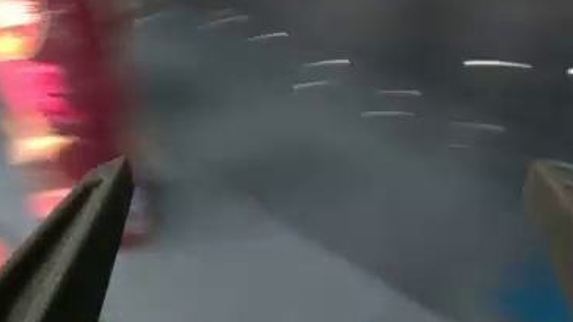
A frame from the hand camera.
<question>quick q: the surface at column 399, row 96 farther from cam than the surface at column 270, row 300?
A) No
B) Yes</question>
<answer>B)</answer>
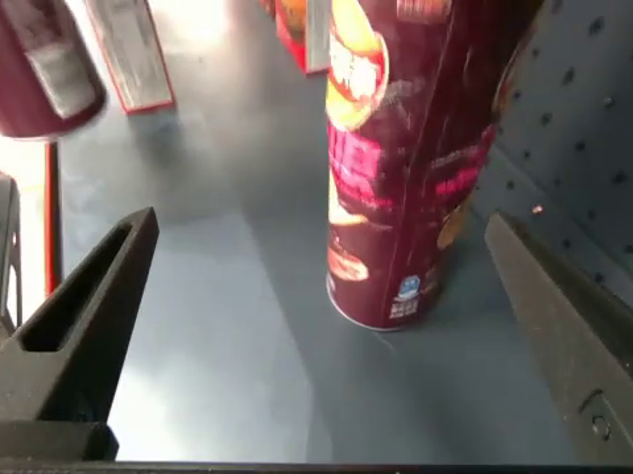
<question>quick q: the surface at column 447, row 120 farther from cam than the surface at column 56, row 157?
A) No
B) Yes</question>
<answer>A)</answer>
